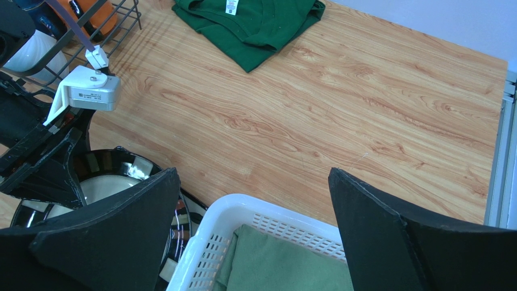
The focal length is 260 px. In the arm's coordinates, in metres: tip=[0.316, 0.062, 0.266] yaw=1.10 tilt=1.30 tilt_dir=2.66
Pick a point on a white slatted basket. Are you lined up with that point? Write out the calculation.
White slatted basket: at (242, 206)
Where the gripper would land, going straight down: (250, 217)
Error right in the picture ≈ -0.009 m
Error up in the picture ≈ 0.009 m
Picture right, in the arm's axes = (cos(yaw), sin(yaw)) = (cos(1.10), sin(1.10)) = (0.454, 0.891)
Picture up, in the arm's axes = (-sin(yaw), cos(yaw)) = (-0.891, 0.454)
Move = error right · picture right + error up · picture up = -0.009 · (0.454, 0.891) + 0.009 · (-0.891, 0.454) = (-0.012, -0.004) m
Goal = tip + move = (0.316, 0.062) + (-0.012, -0.004) = (0.304, 0.058) m
Distance to move = √((-0.012)² + (-0.004)²) = 0.013 m
Lined up (within 0.02 m)? 0.013 < 0.02, so yes
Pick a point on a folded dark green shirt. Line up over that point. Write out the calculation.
Folded dark green shirt: at (249, 24)
Where the gripper would land, going straight down: (250, 217)
Error right in the picture ≈ -0.004 m
Error up in the picture ≈ 0.364 m
Picture right, in the arm's axes = (cos(yaw), sin(yaw)) = (cos(1.10), sin(1.10)) = (0.454, 0.891)
Picture up, in the arm's axes = (-sin(yaw), cos(yaw)) = (-0.891, 0.454)
Move = error right · picture right + error up · picture up = -0.004 · (0.454, 0.891) + 0.364 · (-0.891, 0.454) = (-0.326, 0.162) m
Goal = tip + move = (0.316, 0.062) + (-0.326, 0.162) = (-0.010, 0.224) m
Distance to move = √((-0.326)² + 0.162²) = 0.364 m
Lined up before the move (within 0.02 m)? 0.364 ≥ 0.02, so no
